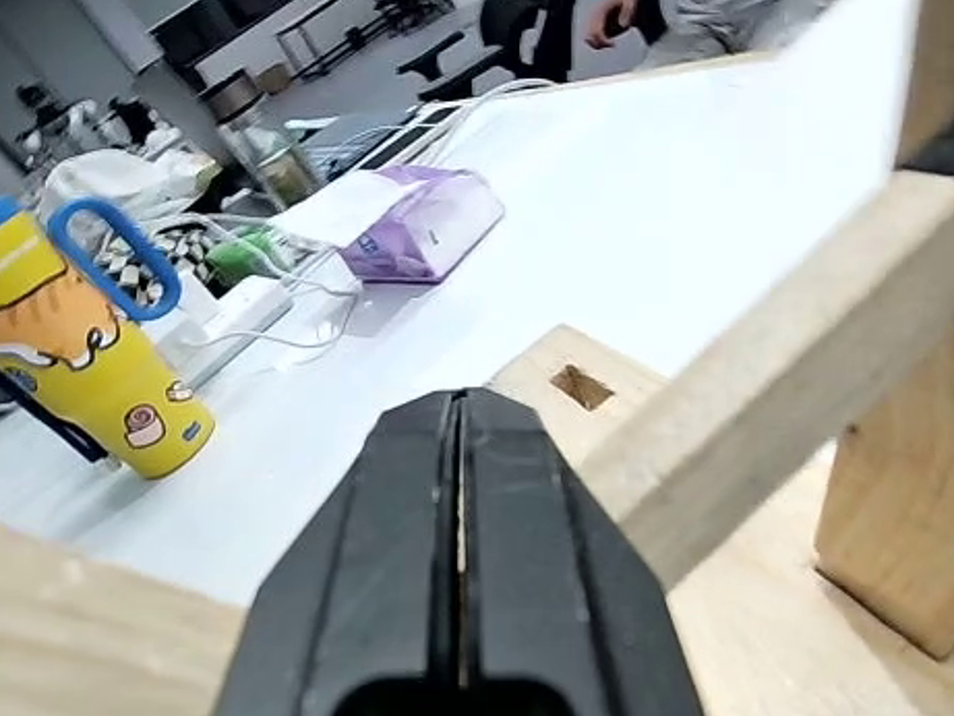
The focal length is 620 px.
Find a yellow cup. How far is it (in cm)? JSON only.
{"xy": [58, 330], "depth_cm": 40.3}
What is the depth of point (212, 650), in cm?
6.8
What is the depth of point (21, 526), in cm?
53.1
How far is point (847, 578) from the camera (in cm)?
15.6
